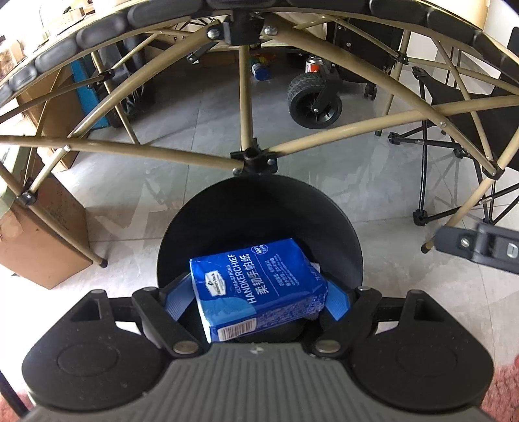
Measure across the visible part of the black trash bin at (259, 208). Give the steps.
True span ≈ 20.9 cm
Edge pixels: (166, 230), (355, 233)
Span in pixels = √((355 − 166)² + (233 − 230)²) = 189 px
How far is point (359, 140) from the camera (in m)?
0.711
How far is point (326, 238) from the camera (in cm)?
30.9
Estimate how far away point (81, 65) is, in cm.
53.9
